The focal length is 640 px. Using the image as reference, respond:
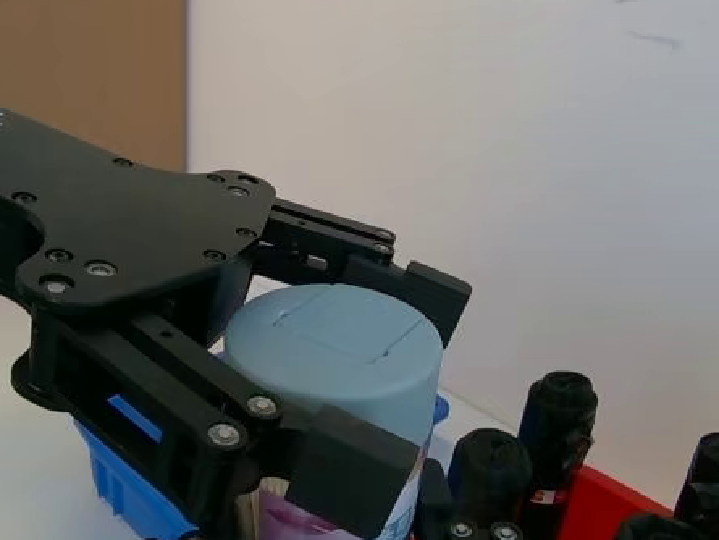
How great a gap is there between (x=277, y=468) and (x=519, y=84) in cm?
47.8

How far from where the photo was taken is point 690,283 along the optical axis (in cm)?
47.8

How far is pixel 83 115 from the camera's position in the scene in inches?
29.88

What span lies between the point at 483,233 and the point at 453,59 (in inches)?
6.17

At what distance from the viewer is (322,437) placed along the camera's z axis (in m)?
0.116

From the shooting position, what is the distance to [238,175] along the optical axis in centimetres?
17.9

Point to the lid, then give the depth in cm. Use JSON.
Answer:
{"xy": [333, 346], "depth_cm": 12.7}

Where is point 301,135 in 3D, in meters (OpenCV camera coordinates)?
(-0.067, -0.152, 0.723)

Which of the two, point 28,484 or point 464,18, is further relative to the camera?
point 464,18

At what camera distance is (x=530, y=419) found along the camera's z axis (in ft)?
1.266

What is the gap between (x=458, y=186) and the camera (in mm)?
597

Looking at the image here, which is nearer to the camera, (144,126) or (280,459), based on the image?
(280,459)

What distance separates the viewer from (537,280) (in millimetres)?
562

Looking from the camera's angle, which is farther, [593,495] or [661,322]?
[661,322]

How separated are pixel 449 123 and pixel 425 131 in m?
0.028

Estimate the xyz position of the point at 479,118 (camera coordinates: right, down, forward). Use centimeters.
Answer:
(10.3, -13.2, 56.9)

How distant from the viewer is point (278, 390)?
0.368 ft

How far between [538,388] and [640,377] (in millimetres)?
174
